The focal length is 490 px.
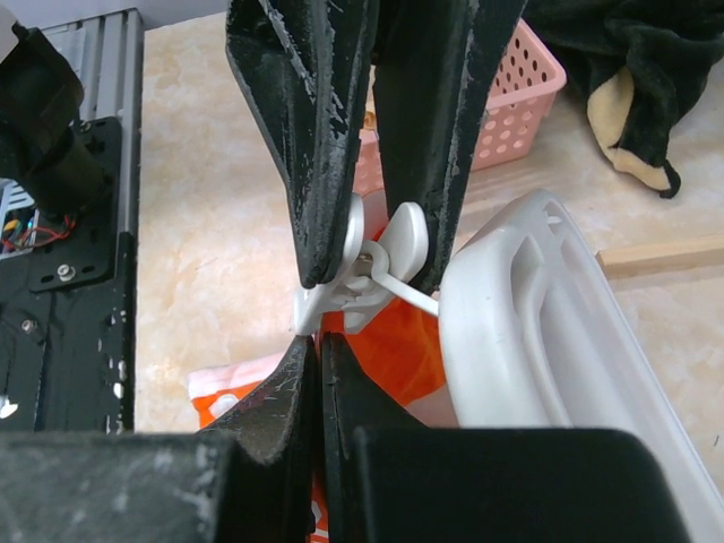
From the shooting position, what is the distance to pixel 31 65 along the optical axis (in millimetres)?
330

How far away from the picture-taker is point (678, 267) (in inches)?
13.93

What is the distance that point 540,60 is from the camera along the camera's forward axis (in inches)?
14.84

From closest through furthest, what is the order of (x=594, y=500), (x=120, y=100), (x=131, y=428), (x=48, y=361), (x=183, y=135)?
(x=594, y=500) → (x=131, y=428) → (x=48, y=361) → (x=183, y=135) → (x=120, y=100)

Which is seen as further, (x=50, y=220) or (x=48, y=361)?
(x=50, y=220)

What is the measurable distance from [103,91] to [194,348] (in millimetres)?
347

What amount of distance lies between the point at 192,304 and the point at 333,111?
32.4 centimetres

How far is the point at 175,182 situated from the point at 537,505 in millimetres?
465

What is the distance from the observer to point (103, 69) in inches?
21.54

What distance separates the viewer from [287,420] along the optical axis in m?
0.081

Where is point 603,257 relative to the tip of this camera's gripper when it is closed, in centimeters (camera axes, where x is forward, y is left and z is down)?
(19.5, -17.7, -3.1)

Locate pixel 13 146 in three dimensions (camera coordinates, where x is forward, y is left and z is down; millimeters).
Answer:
(333, 248, -89)

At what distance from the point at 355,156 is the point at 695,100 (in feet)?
1.384

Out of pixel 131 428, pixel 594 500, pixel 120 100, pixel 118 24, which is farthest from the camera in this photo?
pixel 118 24

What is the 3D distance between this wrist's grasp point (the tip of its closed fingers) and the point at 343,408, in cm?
6.2

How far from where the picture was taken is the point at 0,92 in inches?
12.16

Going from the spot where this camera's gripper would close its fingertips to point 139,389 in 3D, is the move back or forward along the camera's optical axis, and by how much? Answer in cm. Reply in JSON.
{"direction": "forward", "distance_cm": 19.6}

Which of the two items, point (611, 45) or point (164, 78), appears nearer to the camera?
point (611, 45)

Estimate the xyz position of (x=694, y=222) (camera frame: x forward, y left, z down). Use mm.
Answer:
(379, -250, -37)

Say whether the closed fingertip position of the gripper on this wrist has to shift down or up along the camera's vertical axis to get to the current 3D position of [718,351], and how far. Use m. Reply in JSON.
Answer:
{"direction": "down", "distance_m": 0.031}

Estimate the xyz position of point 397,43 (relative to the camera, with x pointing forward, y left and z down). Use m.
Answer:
(0.123, -0.009, -0.057)

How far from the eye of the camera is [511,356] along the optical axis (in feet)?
0.253

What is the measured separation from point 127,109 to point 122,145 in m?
0.057

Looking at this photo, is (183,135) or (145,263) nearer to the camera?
(145,263)

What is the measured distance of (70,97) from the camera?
14.08 inches

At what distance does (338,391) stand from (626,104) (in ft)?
1.295

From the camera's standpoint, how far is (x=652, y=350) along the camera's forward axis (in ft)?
1.086
